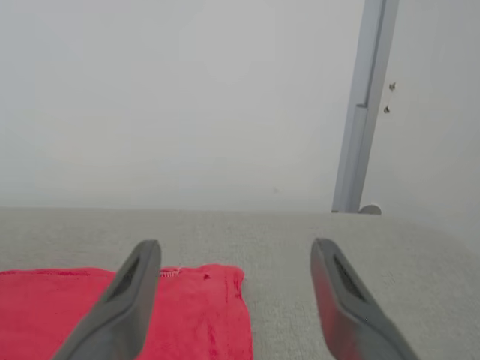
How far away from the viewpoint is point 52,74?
552 millimetres

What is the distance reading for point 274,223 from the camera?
40.7 cm

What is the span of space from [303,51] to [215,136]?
0.190 meters

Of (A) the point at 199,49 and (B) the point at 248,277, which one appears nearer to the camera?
(B) the point at 248,277

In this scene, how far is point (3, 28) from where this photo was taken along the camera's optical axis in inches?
20.28

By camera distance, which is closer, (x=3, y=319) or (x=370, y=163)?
(x=3, y=319)

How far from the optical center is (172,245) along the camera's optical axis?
364 millimetres

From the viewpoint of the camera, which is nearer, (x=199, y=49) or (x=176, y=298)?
(x=176, y=298)

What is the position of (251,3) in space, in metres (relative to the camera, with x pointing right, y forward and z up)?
(0.016, 0.524, 0.248)

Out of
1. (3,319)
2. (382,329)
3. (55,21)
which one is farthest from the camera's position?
(55,21)

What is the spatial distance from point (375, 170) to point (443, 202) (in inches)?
6.07

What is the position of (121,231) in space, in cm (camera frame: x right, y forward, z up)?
(-12.6, 38.5, -5.5)

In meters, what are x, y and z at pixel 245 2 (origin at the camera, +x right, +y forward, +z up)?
(0.008, 0.522, 0.249)

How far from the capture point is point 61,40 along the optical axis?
529mm

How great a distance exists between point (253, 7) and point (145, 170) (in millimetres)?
314

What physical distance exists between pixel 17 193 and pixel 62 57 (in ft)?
0.868

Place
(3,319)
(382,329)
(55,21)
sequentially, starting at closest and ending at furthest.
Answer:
(382,329) < (3,319) < (55,21)

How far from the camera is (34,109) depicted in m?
0.576

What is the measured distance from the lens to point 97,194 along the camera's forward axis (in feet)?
2.142

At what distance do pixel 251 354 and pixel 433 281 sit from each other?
0.606 ft

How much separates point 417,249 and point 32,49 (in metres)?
0.572

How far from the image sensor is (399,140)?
2.083 ft

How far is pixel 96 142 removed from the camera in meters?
0.608
